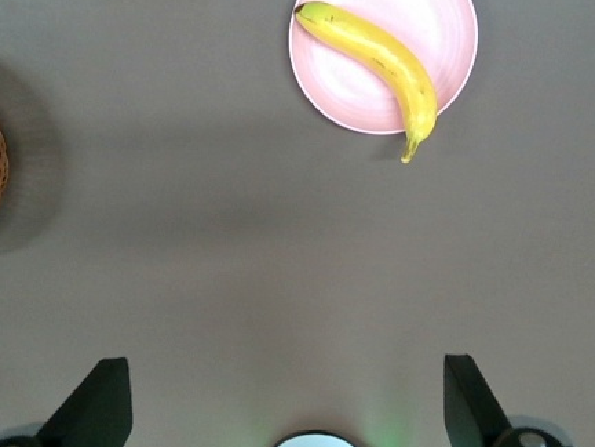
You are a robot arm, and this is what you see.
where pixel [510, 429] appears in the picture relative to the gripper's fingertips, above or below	Below.
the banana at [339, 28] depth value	53.9 cm.
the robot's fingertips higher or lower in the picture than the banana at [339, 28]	Lower.
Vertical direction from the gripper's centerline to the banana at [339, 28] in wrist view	Up.
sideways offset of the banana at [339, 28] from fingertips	Right by 3.1 cm.
